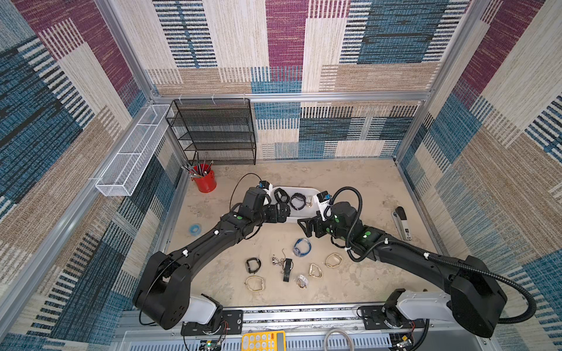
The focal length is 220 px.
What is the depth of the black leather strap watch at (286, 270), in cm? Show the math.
Real size ≈ 8.8 cm
Edge pixels: (283, 281), (290, 258)
Apparent size = √((290 − 283)² + (281 − 258)²) = 24 px
Depth = focal length × real size / apparent size = 220 × 8.8 / 24 = 80.7 cm
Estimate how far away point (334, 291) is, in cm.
81.5
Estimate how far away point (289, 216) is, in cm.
98.2
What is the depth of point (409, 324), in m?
0.739
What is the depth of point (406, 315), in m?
0.626
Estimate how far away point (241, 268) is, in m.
0.872
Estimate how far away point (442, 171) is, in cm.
92.7
